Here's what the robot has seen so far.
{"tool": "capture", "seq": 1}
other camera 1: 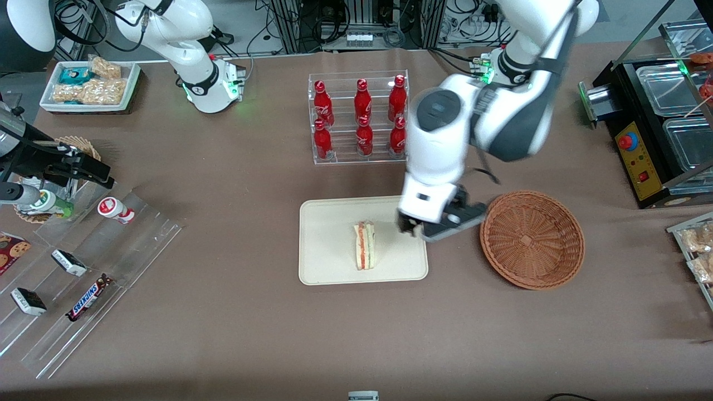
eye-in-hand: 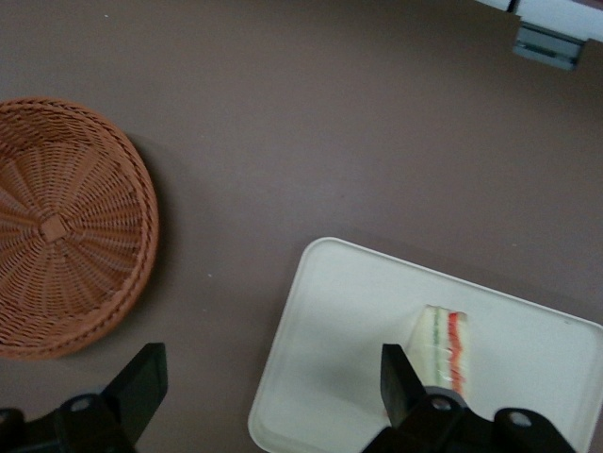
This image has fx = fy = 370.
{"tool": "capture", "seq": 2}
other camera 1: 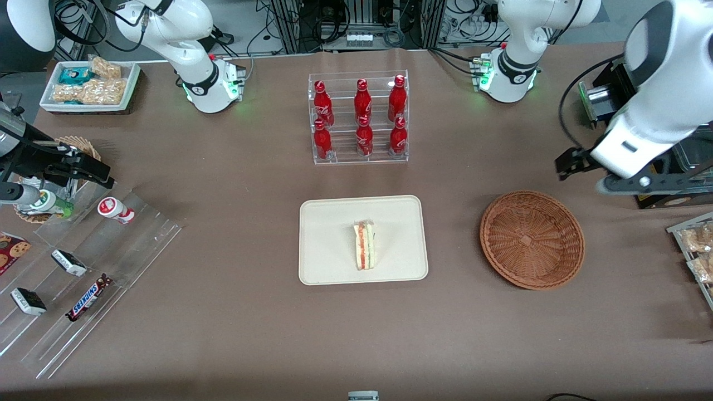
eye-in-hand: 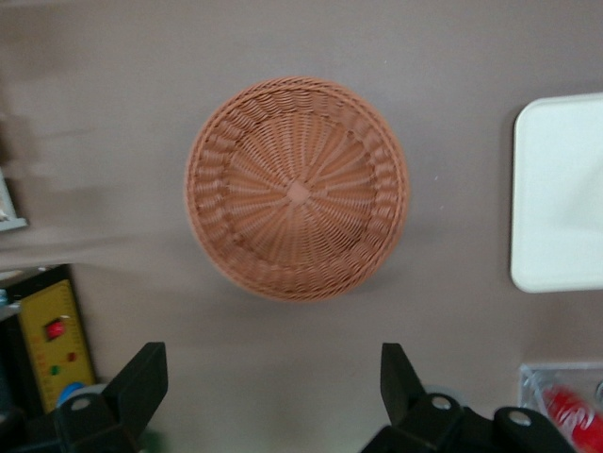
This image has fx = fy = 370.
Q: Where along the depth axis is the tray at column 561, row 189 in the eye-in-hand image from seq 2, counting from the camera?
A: about 50.3 centimeters
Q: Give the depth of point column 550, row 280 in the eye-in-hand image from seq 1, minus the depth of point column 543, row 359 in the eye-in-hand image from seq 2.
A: -12.5 centimeters
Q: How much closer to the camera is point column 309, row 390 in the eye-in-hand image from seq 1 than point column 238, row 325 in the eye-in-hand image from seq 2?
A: 14.4 centimeters
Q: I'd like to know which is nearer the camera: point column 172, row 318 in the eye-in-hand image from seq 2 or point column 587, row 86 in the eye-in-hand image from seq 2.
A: point column 587, row 86 in the eye-in-hand image from seq 2
